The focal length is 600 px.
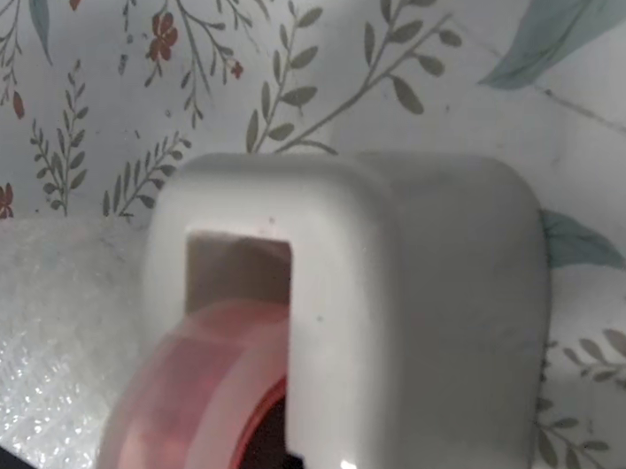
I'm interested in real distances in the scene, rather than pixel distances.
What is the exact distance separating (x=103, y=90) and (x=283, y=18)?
0.08 meters

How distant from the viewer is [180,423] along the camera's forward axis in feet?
0.27

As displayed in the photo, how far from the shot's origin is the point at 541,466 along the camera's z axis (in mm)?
107

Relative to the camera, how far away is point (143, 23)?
0.624 ft

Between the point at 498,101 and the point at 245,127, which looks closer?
the point at 498,101

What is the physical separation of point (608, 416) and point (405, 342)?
5.0 centimetres

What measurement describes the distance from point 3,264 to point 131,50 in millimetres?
106

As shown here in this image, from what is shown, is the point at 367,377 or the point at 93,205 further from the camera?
the point at 93,205

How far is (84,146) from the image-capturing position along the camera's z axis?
213mm

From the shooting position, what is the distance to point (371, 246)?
7.7 centimetres

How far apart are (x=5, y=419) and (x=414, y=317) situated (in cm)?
22.9

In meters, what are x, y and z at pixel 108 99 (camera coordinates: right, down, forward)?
(-0.061, -0.038, 0.203)

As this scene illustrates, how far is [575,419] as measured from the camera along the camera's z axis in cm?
10.3

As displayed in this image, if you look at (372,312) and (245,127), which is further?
(245,127)

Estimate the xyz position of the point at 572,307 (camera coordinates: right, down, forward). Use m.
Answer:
(0.048, 0.013, 0.104)

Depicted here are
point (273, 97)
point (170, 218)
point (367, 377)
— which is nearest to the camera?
point (367, 377)

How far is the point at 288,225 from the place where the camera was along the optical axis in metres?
0.08

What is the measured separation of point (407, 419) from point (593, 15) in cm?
7.4

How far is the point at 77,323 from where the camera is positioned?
0.22m

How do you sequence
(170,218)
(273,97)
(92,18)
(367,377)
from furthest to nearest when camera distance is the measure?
1. (92,18)
2. (273,97)
3. (170,218)
4. (367,377)

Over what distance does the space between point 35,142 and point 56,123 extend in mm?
15

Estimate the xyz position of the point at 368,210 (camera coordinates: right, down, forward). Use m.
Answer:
(0.008, -0.003, 0.078)

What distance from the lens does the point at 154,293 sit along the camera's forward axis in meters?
0.10
